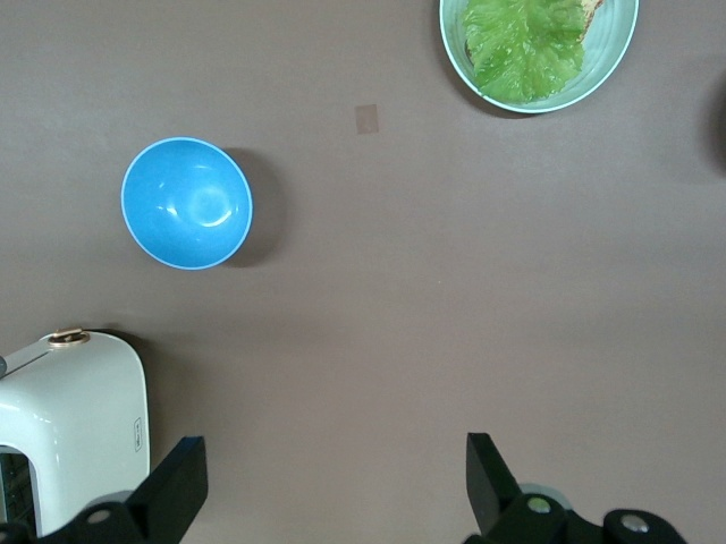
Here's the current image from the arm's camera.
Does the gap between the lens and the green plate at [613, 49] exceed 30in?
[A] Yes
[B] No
[B]
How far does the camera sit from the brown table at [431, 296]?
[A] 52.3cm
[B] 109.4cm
[A]
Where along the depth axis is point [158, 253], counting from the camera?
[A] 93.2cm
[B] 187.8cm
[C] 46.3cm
[C]
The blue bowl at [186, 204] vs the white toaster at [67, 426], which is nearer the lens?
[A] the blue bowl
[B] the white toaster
[B]
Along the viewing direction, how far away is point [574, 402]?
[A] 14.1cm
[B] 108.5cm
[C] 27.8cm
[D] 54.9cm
[D]
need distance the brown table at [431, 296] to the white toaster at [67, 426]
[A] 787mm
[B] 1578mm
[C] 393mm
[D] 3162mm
[C]
